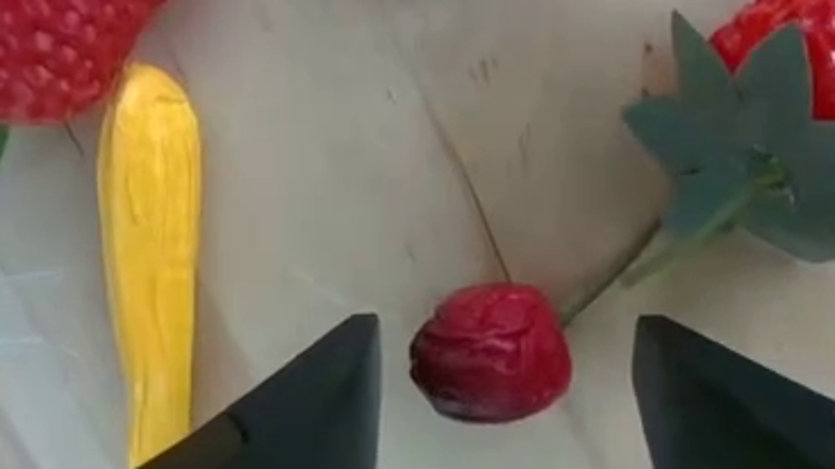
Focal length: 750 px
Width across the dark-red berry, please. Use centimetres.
About 2.2cm.
